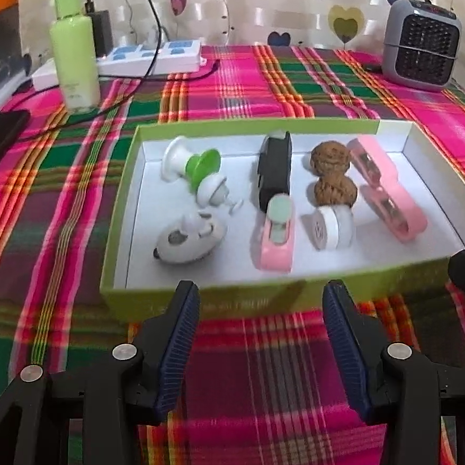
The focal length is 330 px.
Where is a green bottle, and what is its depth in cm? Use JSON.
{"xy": [70, 35], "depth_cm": 25.7}
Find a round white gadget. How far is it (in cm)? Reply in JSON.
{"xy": [332, 224], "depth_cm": 18.7}
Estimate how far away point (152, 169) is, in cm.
25.0
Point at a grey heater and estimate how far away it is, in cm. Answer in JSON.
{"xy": [423, 33], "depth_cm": 36.5}
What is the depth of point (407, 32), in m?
0.370
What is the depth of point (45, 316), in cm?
15.5
